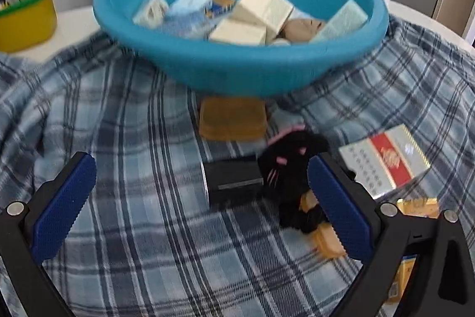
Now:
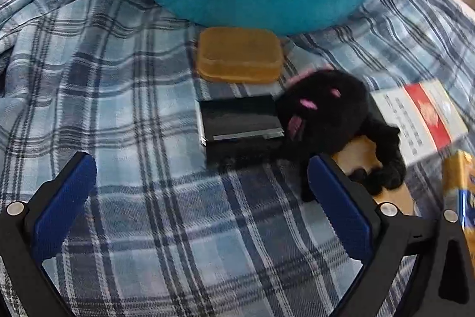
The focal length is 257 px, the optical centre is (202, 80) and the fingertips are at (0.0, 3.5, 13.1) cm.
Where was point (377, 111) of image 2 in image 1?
[341, 160]
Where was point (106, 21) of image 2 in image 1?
[122, 90]
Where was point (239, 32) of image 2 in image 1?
[231, 100]
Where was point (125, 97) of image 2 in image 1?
[145, 155]
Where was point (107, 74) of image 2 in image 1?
[128, 136]
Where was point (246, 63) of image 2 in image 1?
[237, 127]
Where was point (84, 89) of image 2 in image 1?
[111, 149]
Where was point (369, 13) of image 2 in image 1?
[345, 66]
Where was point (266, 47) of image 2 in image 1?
[253, 114]
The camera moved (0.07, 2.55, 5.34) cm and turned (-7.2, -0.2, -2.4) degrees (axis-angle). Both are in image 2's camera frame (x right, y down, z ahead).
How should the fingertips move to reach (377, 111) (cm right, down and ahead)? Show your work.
Match in image 1: (341, 160)
Lens distortion: too large to triangulate
Estimated depth ≈ 13.6 cm
Right of the camera ≈ 11.2 cm
Down from the camera ≈ 2.0 cm
Offset = (right, down, depth) - fingertips = (11.2, 2.0, 13.6) - (0.0, 3.5, 13.1) = (11.2, -1.5, 0.5) cm
Would the fingertips close on that exact spot? no
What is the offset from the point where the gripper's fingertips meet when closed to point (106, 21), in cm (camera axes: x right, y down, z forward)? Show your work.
Match in image 1: (122, 90)
Lens distortion: too large to triangulate
Estimated depth ≈ 20.7 cm
Right of the camera ≈ -8.3 cm
Down from the camera ≈ -5.0 cm
Offset = (right, down, depth) - fingertips = (-8.3, -5.0, 20.7) - (0.0, 3.5, 13.1) = (-8.3, -8.5, 7.6) cm
Would the fingertips close on that exact spot? no
